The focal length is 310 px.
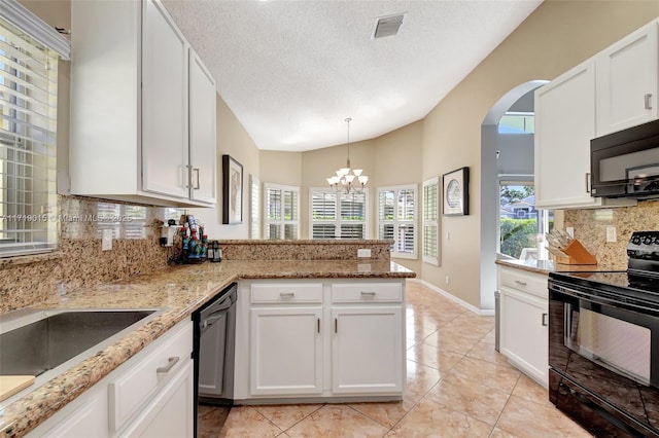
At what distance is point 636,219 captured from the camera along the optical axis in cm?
213

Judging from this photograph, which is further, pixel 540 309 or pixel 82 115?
pixel 540 309

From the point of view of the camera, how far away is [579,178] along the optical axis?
2.23 m

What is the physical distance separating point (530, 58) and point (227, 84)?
3.23 metres

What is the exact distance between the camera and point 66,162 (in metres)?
1.39

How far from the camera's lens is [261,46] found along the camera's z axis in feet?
9.35

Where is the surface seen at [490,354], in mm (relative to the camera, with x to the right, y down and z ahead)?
(1464, 1230, 2854)

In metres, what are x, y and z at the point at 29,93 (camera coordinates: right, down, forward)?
(-1.20, -0.51, 1.26)

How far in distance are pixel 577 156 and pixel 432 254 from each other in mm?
3452

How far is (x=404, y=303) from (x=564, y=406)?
1166 mm

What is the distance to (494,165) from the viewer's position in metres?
3.97

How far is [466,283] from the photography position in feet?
14.1

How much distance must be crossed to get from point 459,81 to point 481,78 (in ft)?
1.74

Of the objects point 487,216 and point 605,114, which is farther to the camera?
point 487,216

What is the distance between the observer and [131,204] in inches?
74.2

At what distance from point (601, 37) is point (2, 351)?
3.84 meters

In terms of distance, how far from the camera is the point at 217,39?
264 centimetres

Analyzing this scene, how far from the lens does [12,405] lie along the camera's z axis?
0.58 meters

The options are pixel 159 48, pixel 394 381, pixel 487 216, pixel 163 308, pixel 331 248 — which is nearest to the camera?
pixel 163 308

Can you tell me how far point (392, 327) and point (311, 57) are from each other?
269 centimetres

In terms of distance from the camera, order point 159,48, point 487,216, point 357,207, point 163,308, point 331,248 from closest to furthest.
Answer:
point 163,308, point 159,48, point 331,248, point 487,216, point 357,207

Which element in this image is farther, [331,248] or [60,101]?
[331,248]

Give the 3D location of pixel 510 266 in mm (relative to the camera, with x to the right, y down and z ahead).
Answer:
(1452, 385, 2523)
